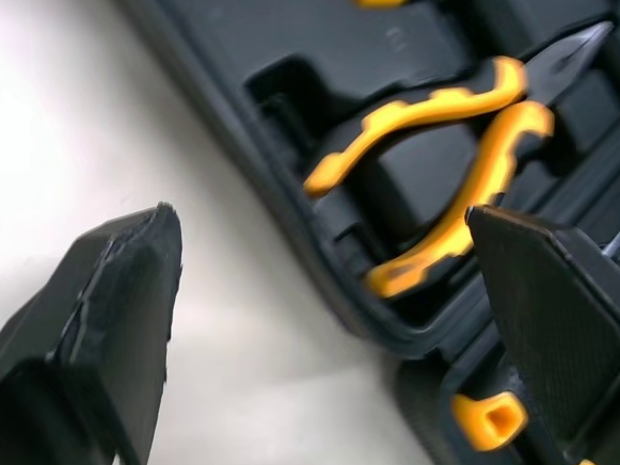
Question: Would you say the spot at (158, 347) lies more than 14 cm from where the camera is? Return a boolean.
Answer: false

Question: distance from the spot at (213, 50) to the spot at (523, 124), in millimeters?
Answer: 107 mm

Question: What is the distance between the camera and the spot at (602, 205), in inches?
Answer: 6.2 in

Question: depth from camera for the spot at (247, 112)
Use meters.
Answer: 0.114 m

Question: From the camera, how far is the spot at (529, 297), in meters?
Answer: 0.076 m

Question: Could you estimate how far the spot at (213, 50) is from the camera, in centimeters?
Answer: 11.3 cm

